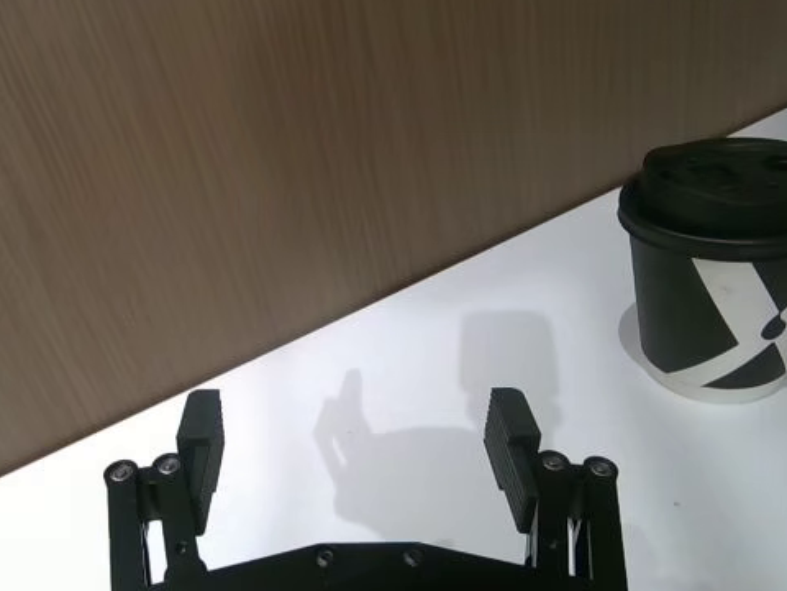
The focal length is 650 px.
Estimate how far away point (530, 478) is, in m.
0.147
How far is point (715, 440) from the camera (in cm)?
27.9
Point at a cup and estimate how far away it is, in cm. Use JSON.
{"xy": [735, 222], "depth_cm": 24.8}
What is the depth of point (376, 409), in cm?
34.2
